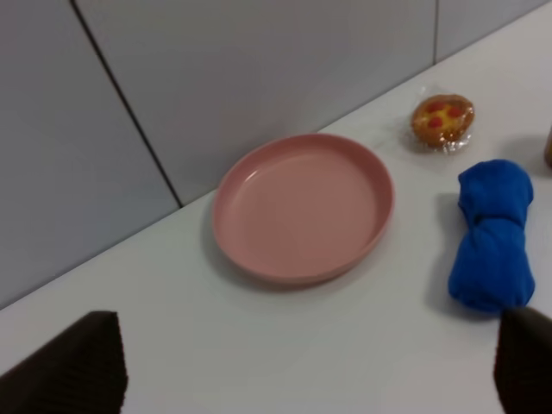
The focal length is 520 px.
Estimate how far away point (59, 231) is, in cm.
56.5
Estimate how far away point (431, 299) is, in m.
0.479
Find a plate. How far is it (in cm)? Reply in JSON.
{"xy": [302, 206], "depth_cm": 57.4}
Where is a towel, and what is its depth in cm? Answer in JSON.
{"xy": [492, 235], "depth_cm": 45.4}
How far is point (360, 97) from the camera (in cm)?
68.8
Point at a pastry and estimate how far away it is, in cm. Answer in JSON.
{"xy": [442, 121], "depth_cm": 59.8}
